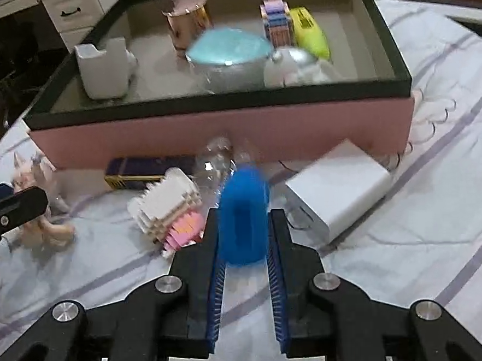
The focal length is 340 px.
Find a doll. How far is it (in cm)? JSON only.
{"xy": [43, 220], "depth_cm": 19.3}
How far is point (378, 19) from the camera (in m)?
0.23
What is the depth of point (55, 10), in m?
1.14
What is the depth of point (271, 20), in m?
0.26
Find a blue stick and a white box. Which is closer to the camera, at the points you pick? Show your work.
Blue stick: at (245, 220), depth ≈ 11.5 cm
White box: at (338, 193), depth ≈ 17.5 cm
Comparison: 11.5 < 17.5
Answer: blue stick
